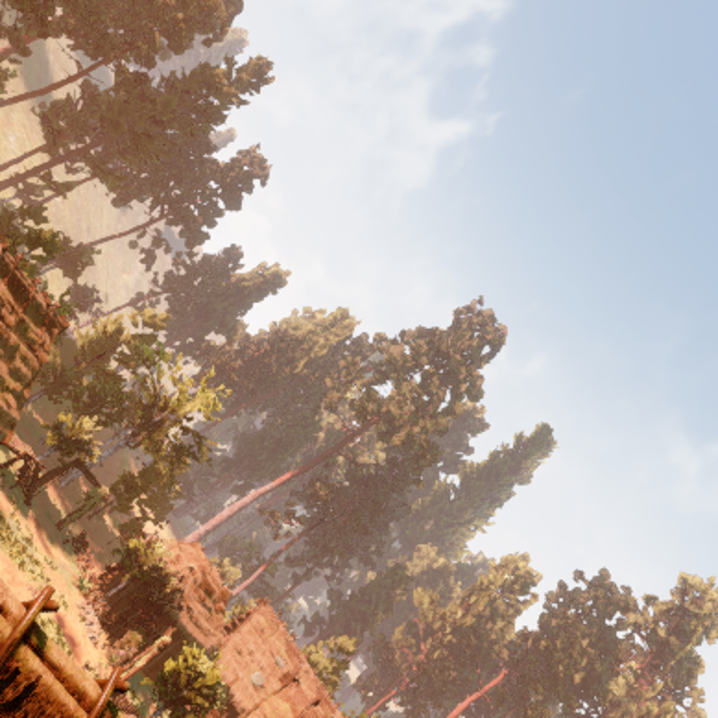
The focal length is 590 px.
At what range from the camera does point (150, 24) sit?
52.7 metres

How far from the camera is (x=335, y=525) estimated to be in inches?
3115

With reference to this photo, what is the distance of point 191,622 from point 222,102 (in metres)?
51.9

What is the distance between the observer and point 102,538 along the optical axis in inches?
2000

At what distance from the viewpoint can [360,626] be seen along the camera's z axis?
82414 mm

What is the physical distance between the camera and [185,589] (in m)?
39.1

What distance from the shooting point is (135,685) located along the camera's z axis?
3545 centimetres

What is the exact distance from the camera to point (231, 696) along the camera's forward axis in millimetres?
40781

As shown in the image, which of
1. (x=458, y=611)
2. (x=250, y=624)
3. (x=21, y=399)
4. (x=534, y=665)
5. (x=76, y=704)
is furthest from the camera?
(x=458, y=611)

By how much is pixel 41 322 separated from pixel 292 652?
3076 centimetres

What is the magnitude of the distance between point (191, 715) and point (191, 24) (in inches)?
2226

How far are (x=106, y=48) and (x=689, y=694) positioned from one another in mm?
101900

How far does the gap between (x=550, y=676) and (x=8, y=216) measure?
254 ft

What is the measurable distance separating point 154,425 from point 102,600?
1527 cm

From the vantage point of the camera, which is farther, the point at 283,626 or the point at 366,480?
the point at 366,480

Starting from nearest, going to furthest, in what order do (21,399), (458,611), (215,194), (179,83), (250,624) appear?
(21,399) → (250,624) → (179,83) → (215,194) → (458,611)

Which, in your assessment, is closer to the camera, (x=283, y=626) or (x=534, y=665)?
(x=283, y=626)

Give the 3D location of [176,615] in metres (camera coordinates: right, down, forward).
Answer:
(-11.38, 15.67, 38.28)

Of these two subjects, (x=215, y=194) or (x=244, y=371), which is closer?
(x=215, y=194)

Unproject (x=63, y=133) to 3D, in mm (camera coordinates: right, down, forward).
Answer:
(-31133, -23932, 60252)

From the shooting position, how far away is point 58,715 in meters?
8.14

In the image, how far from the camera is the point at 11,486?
3433 cm

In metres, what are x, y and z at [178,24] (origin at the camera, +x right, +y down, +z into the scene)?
(-17.16, -31.77, 53.22)
